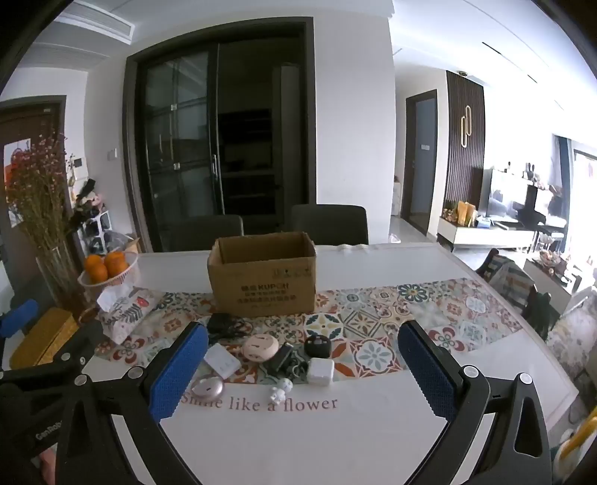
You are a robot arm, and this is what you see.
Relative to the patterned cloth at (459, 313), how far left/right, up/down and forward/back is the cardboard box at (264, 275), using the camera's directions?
0.498 m left; 0.114 m up; 0.023 m back
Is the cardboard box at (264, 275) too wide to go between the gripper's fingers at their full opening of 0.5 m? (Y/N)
N
